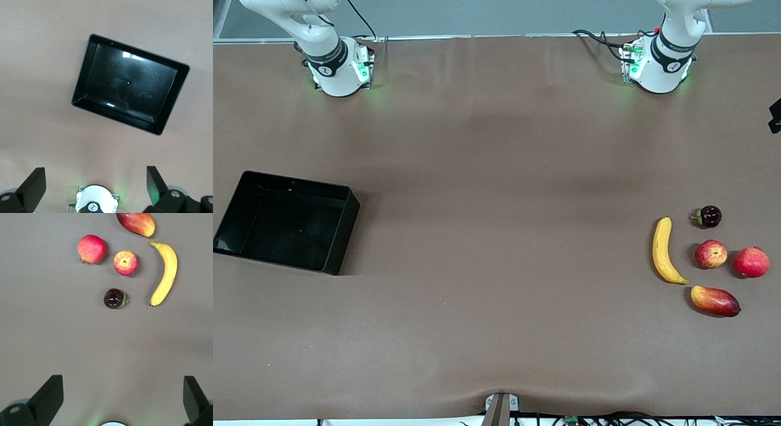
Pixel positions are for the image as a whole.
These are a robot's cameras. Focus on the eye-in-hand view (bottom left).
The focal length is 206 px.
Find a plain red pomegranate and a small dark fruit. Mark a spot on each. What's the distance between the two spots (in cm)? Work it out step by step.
Plain red pomegranate: at (91, 249), depth ≈ 56.4 cm
Small dark fruit: at (114, 298), depth ≈ 60.3 cm
Offset across the image ≈ 14.6 cm
Depth offset = 60.3 − 56.4 = 3.9 cm
Straight-line distance = √(offset across the image² + depth offset²) = √(14.6² + 3.9²) = 15.1 cm
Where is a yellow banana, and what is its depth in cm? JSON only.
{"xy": [165, 275], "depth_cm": 59.2}
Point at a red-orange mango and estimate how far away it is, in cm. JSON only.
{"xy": [135, 220], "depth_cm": 55.7}
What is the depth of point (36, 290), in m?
0.666
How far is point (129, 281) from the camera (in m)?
0.640
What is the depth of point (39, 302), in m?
0.672
